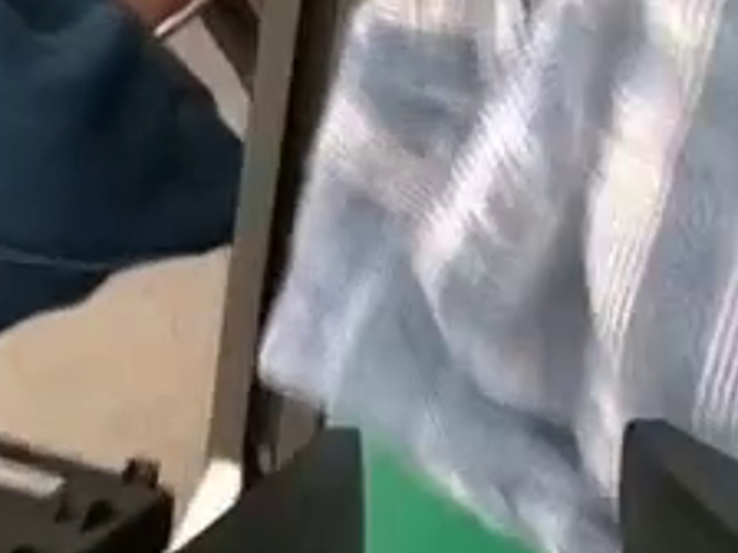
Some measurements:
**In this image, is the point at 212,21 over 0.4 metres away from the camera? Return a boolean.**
true

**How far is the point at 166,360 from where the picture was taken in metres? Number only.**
1.166

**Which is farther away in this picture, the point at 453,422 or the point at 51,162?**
point at 51,162

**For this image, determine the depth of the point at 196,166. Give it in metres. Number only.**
0.516

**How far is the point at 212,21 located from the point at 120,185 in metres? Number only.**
0.533

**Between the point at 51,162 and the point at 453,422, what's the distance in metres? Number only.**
0.315

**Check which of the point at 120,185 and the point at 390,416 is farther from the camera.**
point at 120,185

